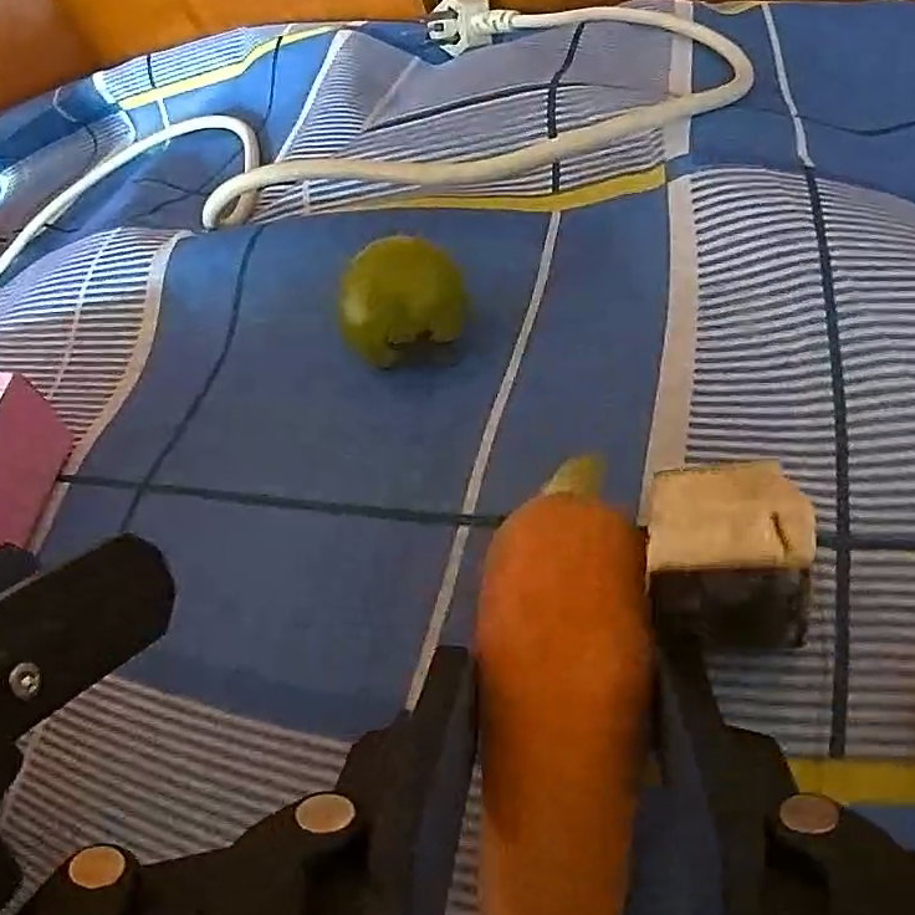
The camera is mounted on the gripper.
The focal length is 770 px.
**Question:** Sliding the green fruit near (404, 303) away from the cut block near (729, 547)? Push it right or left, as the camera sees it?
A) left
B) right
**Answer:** A)

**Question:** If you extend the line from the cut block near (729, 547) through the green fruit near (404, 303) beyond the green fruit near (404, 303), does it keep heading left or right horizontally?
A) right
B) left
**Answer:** B)

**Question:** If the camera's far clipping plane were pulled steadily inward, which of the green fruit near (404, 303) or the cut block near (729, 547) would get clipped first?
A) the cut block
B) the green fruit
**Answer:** B)

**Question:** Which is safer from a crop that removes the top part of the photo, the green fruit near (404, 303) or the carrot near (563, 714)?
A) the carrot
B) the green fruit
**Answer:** A)

